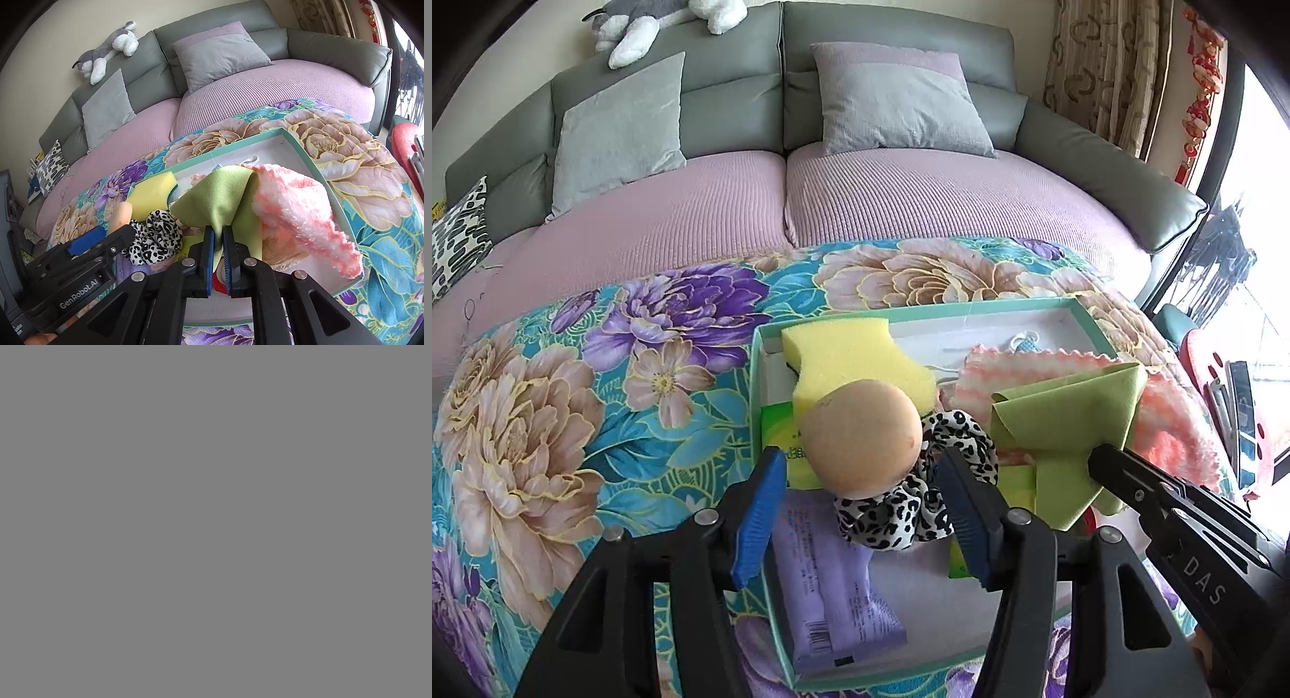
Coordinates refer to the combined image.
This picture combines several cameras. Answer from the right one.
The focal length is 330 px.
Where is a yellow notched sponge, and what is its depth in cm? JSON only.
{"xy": [857, 360], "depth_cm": 18.4}
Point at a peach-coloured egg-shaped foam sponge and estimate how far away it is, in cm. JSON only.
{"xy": [862, 435], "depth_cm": 12.4}
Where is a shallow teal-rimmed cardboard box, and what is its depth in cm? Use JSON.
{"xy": [1084, 318], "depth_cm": 25.8}
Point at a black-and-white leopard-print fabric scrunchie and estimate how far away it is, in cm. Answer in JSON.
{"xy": [915, 510], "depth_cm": 13.4}
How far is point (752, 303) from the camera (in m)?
0.285
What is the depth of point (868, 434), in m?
0.124
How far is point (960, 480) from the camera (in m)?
0.096
